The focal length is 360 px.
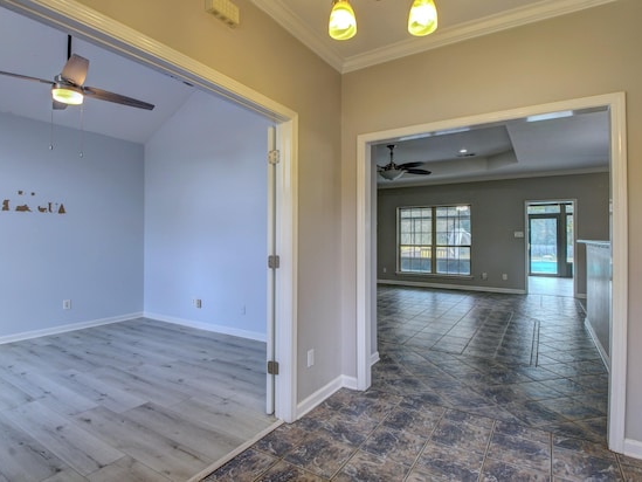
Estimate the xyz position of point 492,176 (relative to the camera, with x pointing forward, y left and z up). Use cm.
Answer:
(821, -389, 147)

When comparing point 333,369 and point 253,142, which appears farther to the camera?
point 253,142

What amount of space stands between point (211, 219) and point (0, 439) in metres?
3.24

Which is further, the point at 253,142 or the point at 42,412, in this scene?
the point at 253,142

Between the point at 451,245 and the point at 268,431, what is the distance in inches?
306

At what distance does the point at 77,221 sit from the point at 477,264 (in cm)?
817

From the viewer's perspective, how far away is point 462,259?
8.97 m

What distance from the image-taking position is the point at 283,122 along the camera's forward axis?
2494 mm

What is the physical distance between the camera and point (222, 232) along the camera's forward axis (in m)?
4.89

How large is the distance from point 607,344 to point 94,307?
6.43 meters

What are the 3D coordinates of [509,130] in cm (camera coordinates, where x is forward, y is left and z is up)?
(480, -249, 146)

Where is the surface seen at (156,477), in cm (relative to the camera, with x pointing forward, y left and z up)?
(188, 88, -127)

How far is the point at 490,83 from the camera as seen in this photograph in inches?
99.4

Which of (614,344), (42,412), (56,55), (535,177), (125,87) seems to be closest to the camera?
(614,344)

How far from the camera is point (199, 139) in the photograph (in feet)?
16.9

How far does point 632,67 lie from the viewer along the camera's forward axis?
6.96ft

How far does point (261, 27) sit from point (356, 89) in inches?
40.9

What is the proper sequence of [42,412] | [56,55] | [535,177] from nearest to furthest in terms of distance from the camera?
[42,412] → [56,55] → [535,177]

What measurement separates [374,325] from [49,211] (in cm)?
446

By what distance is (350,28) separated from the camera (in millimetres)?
1523

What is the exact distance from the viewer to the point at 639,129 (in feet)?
6.82

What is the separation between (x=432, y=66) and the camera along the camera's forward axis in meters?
2.73
